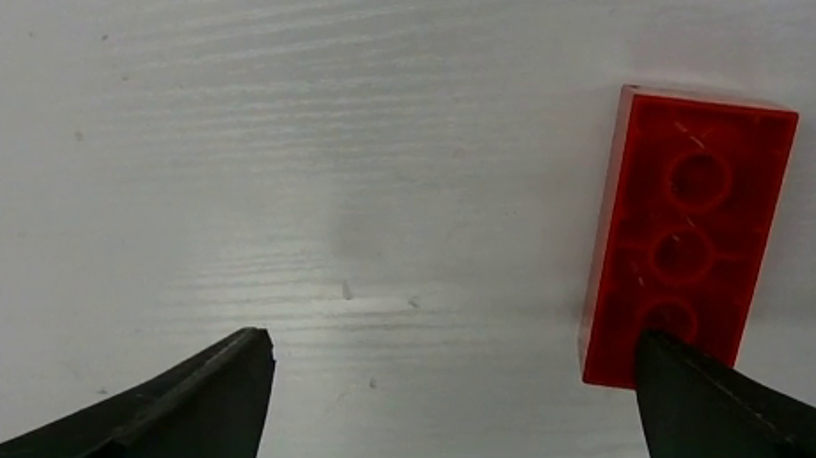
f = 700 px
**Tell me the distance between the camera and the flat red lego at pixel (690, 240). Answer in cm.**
Approximately 14.1 centimetres.

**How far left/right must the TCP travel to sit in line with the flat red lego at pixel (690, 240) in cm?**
4.8 centimetres to the right.

